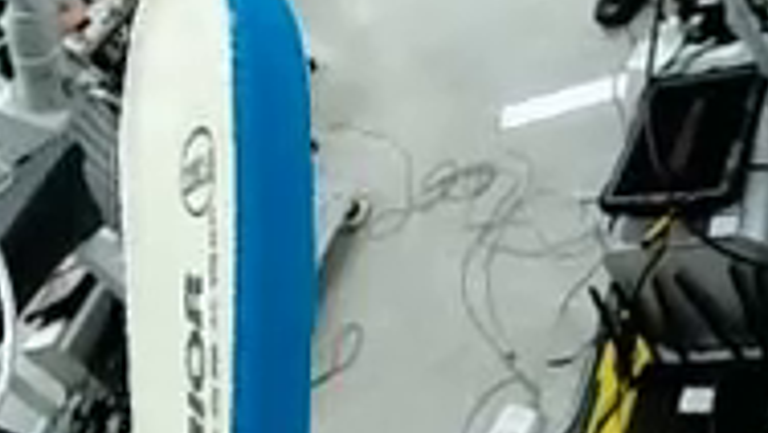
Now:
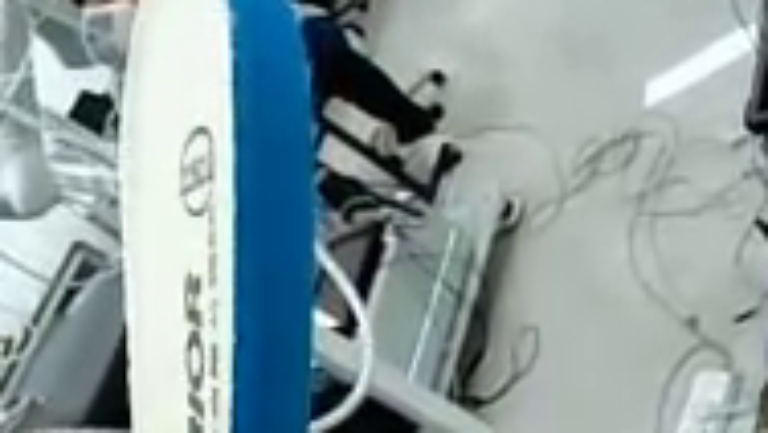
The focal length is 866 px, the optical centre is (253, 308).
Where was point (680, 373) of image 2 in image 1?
[489, 401]
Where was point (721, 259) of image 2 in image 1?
[547, 305]
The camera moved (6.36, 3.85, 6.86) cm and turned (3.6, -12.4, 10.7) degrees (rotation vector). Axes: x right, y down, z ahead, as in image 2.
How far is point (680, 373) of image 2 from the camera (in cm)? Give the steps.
Match in image 1: (489, 401)
Lens distortion: too large to triangulate
Depth ≈ 128.8 cm
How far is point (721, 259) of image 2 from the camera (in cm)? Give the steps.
Match in image 1: (547, 305)
Lens distortion: too large to triangulate
Depth ≈ 132.2 cm
